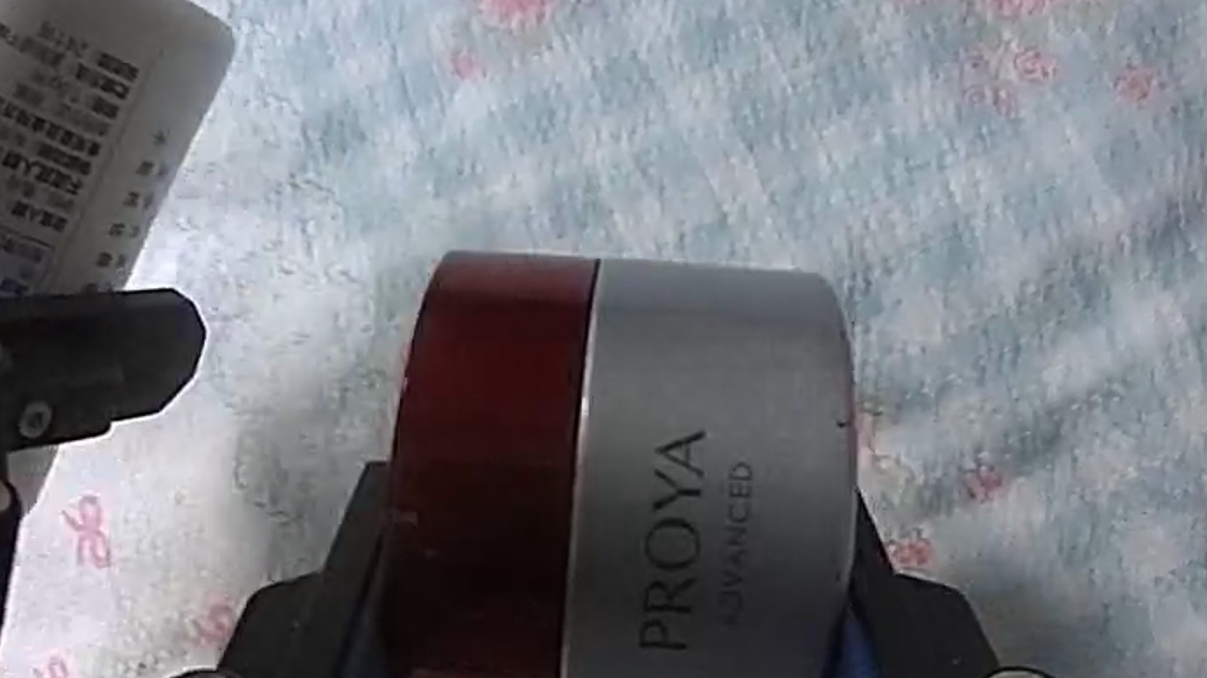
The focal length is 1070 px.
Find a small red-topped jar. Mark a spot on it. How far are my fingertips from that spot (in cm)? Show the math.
Where the fingertips would meet: at (608, 520), depth ~ 12.9 cm
Small red-topped jar: at (619, 444), depth ~ 9.5 cm
Forward = object depth - fingertip depth = 9.5 - 12.9 = -3.4 cm
Right of the fingertips ~ 0.1 cm
Down from the fingertips ~ -1.7 cm
Straight-line distance = sqrt(forward**2 + right**2 + down**2) = sqrt((-3.4)**2 + 0.1**2 + (-1.7)**2) = 3.8 cm
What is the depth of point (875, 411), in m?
0.174
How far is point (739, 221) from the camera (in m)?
0.187
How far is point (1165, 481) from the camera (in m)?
0.158
